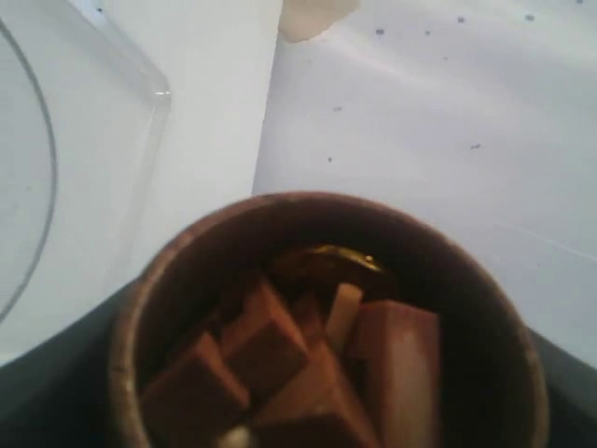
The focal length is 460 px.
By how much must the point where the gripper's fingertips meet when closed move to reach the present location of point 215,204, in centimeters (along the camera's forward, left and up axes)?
(36.1, 8.8, 3.2)

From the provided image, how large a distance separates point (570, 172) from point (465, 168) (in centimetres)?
11.8

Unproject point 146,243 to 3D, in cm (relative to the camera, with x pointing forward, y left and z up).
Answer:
(37.1, 12.1, -3.2)

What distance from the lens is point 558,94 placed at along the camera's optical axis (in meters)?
0.58

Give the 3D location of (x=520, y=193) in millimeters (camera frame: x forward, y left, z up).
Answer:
(563, -271, 12)

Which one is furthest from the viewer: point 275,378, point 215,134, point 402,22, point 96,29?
point 402,22

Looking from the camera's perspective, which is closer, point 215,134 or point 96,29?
point 96,29

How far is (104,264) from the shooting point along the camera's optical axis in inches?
12.93

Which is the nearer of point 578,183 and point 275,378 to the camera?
point 275,378

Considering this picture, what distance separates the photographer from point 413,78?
0.64 m

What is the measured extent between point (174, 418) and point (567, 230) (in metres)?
0.58

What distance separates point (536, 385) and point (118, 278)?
31.9 cm

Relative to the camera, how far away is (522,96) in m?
0.59

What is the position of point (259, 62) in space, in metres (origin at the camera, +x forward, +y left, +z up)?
(0.584, 0.048, 0.179)

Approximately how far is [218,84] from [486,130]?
34.4cm

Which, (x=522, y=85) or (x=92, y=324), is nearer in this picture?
(x=92, y=324)

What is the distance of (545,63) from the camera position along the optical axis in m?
0.59

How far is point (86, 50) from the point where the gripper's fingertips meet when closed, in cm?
27.6

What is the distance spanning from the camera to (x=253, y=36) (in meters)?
0.57

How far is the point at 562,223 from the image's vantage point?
0.54 meters

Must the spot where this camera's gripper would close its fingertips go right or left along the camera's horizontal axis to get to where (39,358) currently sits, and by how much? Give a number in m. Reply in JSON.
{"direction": "left", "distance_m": 0.040}

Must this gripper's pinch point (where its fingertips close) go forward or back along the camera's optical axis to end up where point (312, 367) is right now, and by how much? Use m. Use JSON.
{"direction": "back", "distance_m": 0.044}

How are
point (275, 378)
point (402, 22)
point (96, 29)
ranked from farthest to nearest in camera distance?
1. point (402, 22)
2. point (96, 29)
3. point (275, 378)

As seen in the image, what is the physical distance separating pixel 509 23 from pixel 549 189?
0.759ft

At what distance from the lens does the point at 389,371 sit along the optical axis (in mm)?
75

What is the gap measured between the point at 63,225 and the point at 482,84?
53.0 centimetres

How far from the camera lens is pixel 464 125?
60.2 centimetres
